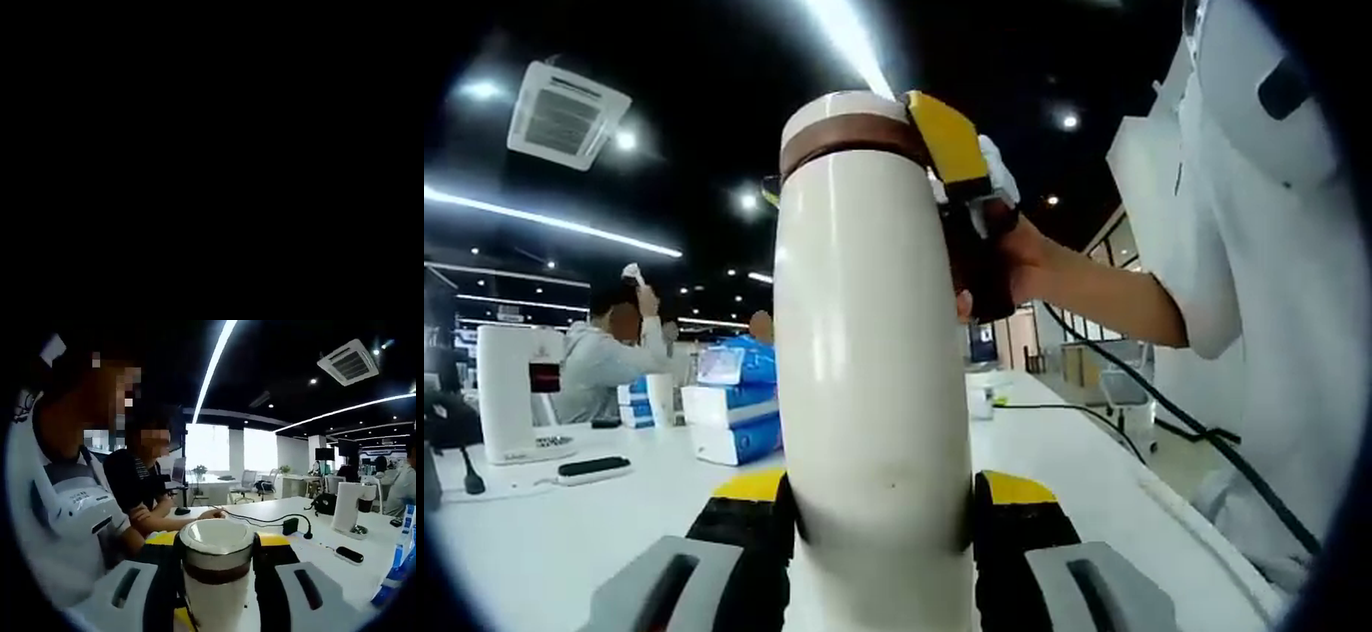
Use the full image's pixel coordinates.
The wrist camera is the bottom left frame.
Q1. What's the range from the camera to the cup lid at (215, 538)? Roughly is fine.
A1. around 9 cm

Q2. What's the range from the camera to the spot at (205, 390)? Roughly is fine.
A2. around 265 cm

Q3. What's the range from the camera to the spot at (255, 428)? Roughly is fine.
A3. around 557 cm

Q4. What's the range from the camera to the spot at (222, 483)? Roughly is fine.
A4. around 259 cm

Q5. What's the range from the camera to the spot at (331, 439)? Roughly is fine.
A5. around 459 cm

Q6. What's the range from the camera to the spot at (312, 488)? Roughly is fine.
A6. around 321 cm

